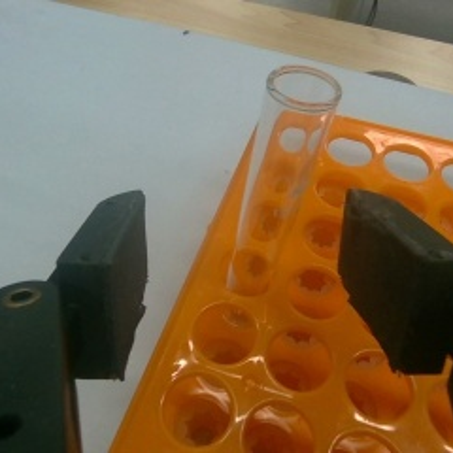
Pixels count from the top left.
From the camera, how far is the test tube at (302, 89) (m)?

Its depth is about 0.086 m.

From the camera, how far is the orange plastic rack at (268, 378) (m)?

Its depth is about 0.115 m.

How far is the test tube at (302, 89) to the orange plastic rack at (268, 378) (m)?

Around 0.077 m.

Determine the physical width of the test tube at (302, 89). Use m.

I'd say 0.015 m.

